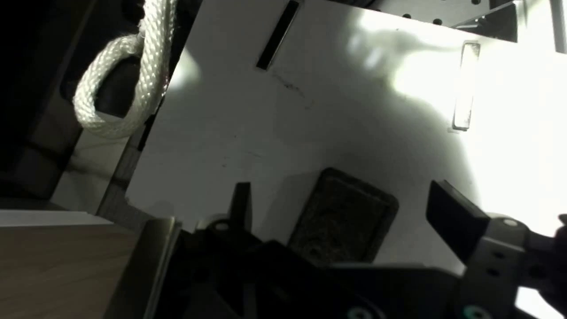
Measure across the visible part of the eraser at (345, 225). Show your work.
Physical size ≈ 5.0 cm
Opposite edges: (304, 204), (381, 243)
Size in the image = √((381 - 304)² + (243 - 204)²) = 86 px
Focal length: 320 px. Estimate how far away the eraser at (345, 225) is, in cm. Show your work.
Depth = focal length · physical size / size in the image = 320 · 5.0 / 86 = 18.6 cm
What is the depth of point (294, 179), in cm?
23.0
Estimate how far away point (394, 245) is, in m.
0.211
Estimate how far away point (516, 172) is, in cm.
20.5
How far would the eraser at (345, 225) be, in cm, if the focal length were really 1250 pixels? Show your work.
Depth = focal length · physical size / size in the image = 1250 · 5.0 / 86 = 72.7 cm
